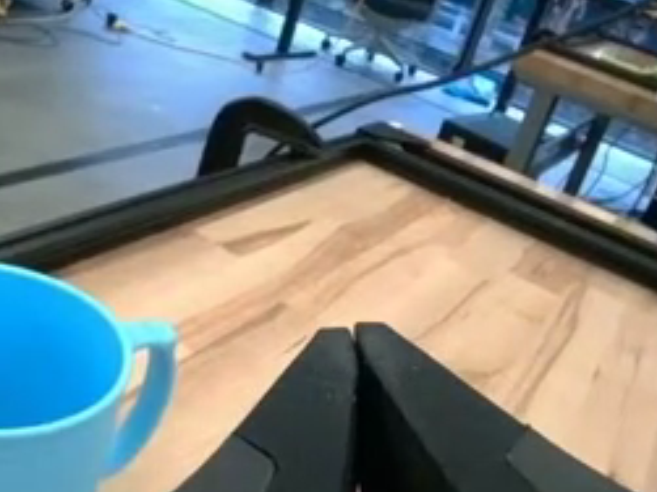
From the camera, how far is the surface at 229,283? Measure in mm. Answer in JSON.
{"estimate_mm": 522}
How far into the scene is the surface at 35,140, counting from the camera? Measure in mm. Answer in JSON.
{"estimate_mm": 2814}
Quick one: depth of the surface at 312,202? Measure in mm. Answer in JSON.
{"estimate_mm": 692}
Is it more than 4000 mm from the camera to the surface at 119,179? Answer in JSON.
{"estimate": false}
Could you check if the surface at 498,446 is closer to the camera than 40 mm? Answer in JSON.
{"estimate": false}
